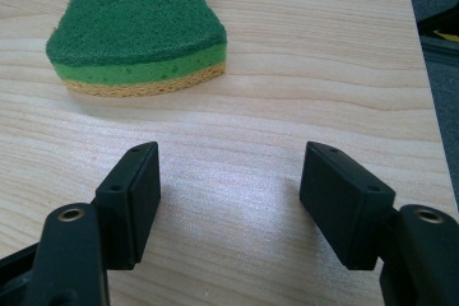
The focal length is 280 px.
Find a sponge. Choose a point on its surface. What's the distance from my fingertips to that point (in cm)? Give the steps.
Where the fingertips would meet: pixel (230, 169), depth: about 11.2 cm
Sponge: pixel (137, 43), depth: about 11.6 cm
Ahead = object depth - fingertip depth = 11.6 - 11.2 = 0.4 cm
Right of the fingertips: about -3.9 cm
Down from the fingertips: about -5.2 cm
Total distance = sqrt(ahead^2 + right^2 + down^2) = sqrt(0.4^2 + (-3.9)^2 + (-5.2)^2) = 6.5 cm
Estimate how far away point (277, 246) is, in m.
0.103
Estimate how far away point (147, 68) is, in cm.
12.1
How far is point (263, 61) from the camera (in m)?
0.148
